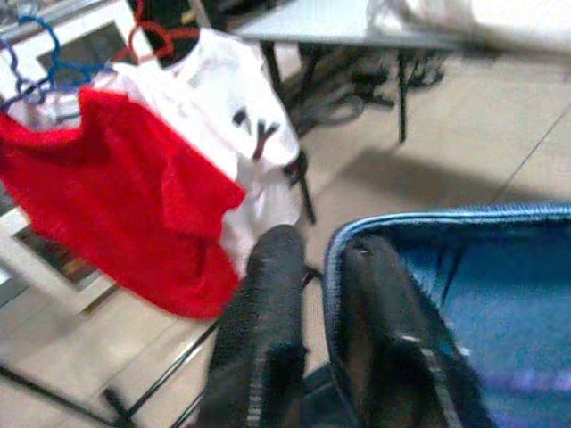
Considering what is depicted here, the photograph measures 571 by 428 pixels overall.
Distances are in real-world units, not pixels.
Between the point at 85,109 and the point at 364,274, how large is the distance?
0.568m

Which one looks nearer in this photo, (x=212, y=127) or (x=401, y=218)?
(x=401, y=218)

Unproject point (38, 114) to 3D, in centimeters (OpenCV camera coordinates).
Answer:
(-38.8, -15.7, 56.7)

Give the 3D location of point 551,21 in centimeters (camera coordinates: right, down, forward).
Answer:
(30.9, -22.4, 42.0)

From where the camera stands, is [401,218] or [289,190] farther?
[289,190]

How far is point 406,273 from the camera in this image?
0.077 meters

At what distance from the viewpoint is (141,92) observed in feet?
1.783

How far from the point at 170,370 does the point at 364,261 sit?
107.3 centimetres

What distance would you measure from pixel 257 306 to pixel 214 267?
2.457ft

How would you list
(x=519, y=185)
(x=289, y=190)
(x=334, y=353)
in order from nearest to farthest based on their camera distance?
1. (x=334, y=353)
2. (x=289, y=190)
3. (x=519, y=185)

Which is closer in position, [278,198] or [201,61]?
[201,61]

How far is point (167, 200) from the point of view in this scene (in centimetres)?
61.7

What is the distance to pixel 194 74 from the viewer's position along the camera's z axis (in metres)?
0.605

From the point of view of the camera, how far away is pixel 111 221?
0.676 m

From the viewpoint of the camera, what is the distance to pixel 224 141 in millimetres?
626

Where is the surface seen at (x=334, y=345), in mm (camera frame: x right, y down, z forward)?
(11, 31, 85)

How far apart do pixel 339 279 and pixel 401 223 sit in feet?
0.077

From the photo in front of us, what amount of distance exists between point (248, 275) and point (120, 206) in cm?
64.2

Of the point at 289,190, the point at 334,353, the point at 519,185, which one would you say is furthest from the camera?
the point at 519,185

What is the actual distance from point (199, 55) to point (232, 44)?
6.0 cm

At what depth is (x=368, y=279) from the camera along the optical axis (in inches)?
2.86

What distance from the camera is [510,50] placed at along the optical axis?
471mm

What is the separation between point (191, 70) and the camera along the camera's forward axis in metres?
0.607
